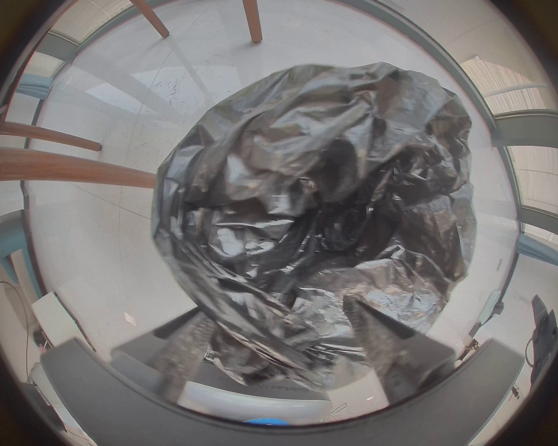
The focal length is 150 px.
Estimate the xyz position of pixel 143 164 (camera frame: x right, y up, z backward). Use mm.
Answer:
(-339, 145, -285)

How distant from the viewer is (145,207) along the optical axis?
1.006 feet

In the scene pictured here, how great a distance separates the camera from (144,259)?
1.091 ft

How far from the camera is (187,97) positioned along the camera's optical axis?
25.8 cm

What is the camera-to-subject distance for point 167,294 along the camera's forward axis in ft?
1.17

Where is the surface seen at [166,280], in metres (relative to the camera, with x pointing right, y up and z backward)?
(-0.312, -0.163, -0.347)

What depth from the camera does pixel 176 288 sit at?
1.153ft

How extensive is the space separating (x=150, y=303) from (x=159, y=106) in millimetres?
577

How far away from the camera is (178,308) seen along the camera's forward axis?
36.6cm

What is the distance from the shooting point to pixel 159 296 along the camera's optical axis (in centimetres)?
35.6

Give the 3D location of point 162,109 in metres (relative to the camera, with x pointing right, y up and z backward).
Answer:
(-0.287, 0.279, -0.259)

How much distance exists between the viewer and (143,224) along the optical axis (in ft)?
1.03

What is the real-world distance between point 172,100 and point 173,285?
1.581 ft

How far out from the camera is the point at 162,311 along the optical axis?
1.206 feet
